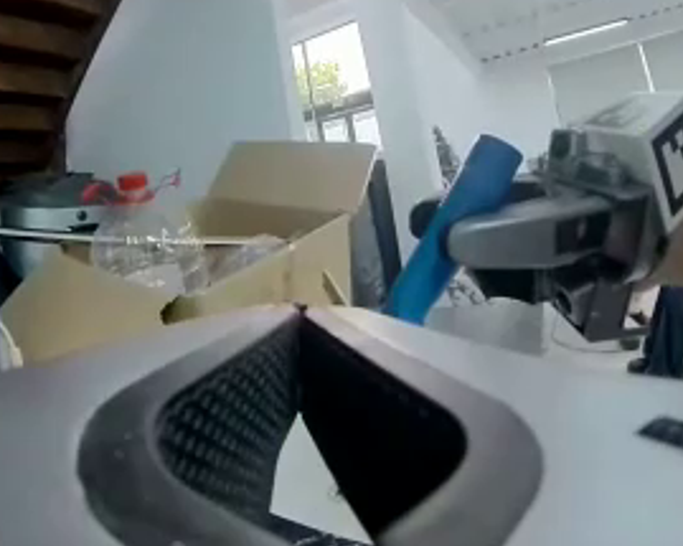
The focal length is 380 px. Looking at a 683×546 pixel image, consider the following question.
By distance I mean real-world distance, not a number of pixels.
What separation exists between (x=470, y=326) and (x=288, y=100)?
3.071 ft

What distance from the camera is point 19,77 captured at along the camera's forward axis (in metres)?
1.376

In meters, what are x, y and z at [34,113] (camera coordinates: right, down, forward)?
(-1.767, -0.780, 1.650)

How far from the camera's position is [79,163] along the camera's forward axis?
1.968 metres

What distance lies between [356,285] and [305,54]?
3526 millimetres

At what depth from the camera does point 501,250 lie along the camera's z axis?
0.214m

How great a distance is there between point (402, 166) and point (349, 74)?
8.934 feet

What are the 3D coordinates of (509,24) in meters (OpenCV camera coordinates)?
(2.416, -3.146, 4.267)

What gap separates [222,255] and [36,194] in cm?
88.4

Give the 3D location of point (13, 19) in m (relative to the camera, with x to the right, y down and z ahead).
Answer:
(-1.547, -1.050, 1.120)

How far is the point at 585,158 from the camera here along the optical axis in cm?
23.6

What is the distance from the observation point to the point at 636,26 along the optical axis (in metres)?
4.517

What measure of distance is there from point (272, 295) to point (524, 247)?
653 millimetres

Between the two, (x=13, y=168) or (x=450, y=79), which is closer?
(x=13, y=168)

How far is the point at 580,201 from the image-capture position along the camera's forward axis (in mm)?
218

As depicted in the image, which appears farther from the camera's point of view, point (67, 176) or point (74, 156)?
point (74, 156)

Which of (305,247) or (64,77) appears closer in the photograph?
(305,247)

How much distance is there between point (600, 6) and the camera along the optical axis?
382.0cm

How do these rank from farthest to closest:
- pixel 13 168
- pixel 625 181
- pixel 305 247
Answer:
pixel 13 168, pixel 305 247, pixel 625 181

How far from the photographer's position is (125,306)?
0.621 meters

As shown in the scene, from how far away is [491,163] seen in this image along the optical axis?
0.220m

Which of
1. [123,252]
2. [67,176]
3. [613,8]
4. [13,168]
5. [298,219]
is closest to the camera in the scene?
[123,252]

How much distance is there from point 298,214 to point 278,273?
0.350 m
